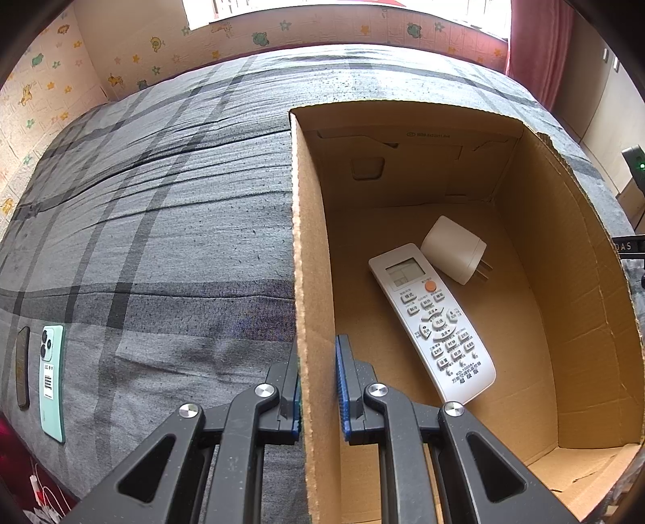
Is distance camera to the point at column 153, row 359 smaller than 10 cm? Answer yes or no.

no

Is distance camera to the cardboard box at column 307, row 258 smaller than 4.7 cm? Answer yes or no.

no

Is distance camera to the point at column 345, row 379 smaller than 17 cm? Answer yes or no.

yes

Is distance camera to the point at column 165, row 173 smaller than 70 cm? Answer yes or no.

yes

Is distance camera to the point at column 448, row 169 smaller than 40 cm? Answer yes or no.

yes

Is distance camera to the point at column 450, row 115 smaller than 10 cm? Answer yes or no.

no

